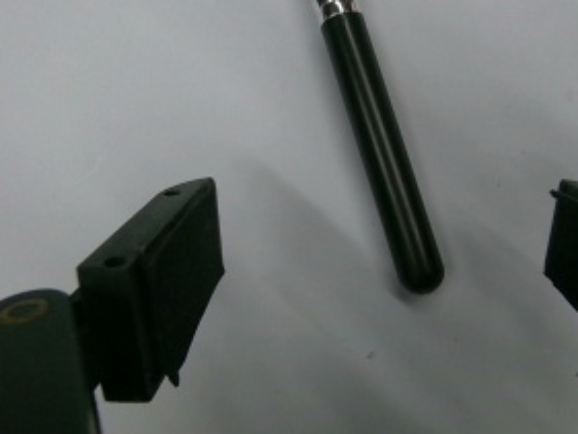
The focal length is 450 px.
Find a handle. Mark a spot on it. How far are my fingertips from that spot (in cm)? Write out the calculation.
Where the fingertips would meet: at (380, 212), depth: about 11.2 cm
Handle: at (377, 134), depth: about 11.3 cm
Forward = object depth - fingertip depth = 11.3 - 11.2 = 0.1 cm
Right of the fingertips: about -0.1 cm
Down from the fingertips: about -2.0 cm
Total distance = sqrt(forward^2 + right^2 + down^2) = sqrt(0.1^2 + (-0.1)^2 + (-2.0)^2) = 2.0 cm
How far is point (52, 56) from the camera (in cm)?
12.9
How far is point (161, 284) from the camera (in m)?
0.068
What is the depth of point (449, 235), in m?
0.120
